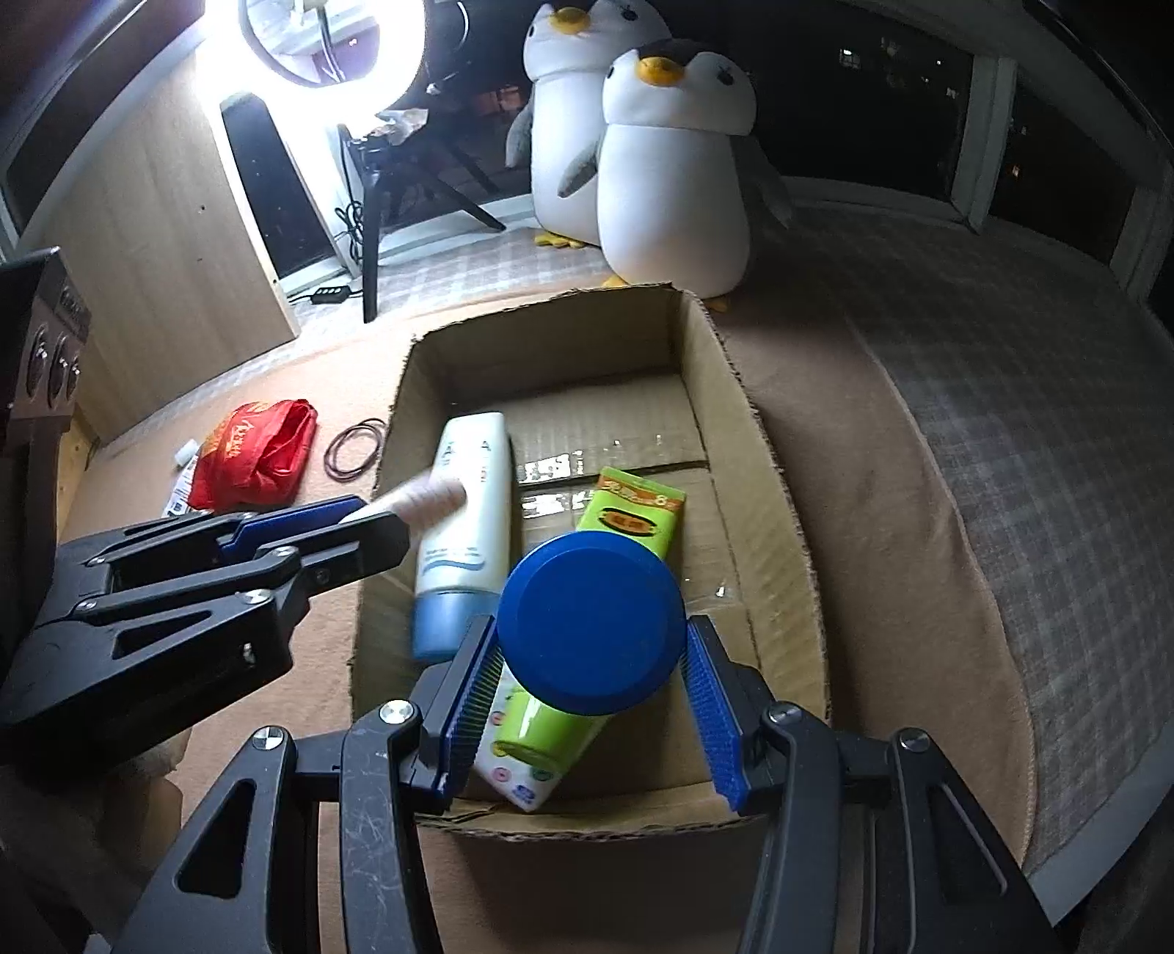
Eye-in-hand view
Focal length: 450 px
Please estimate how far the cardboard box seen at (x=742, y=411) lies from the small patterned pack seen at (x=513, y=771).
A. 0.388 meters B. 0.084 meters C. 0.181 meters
C
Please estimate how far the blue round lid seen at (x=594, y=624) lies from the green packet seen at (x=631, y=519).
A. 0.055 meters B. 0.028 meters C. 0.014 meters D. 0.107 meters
D
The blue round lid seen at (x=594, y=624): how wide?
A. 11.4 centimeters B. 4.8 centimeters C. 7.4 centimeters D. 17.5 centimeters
B
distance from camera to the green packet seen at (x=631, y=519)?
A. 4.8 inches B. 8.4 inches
B
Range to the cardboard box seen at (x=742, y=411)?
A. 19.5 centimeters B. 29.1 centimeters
A
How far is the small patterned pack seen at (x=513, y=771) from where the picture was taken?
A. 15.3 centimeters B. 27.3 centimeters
A
